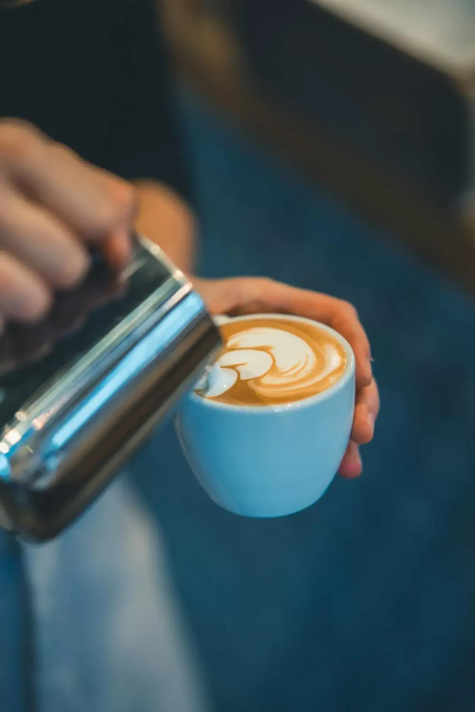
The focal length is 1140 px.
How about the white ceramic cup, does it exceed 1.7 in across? Yes
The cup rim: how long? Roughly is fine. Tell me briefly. Roughly 3 in.
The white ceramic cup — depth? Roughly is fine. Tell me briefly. Estimated at 21 in.
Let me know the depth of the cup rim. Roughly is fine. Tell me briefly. That's 21 in.
